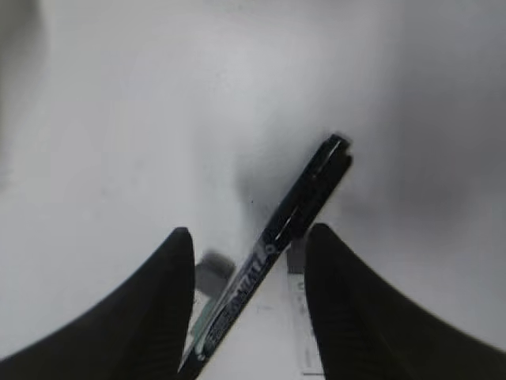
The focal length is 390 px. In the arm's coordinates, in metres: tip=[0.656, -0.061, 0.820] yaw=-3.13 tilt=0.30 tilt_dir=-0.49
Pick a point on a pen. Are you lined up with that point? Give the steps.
Pen: at (300, 209)
Where the gripper would land: (272, 214)
Error right in the image ≈ 0.011 m
Error up in the image ≈ 0.003 m
Image right, in the arm's axes = (cos(yaw), sin(yaw)) = (cos(-3.13), sin(-3.13)) = (-1.000, -0.012)
Image up, in the arm's axes = (-sin(yaw), cos(yaw)) = (0.012, -1.000)
Move = error right × image right + error up × image up = 0.011 × (-1.000, -0.012) + 0.003 × (0.012, -1.000) = (-0.011, -0.003) m
New position = tip + move = (0.656, -0.061) + (-0.011, -0.003) = (0.645, -0.064) m
Length of the move = √((-0.011)² + (-0.003)²) = 0.011 m
Lined up (within 0.02 m)? 0.011 < 0.02, so yes
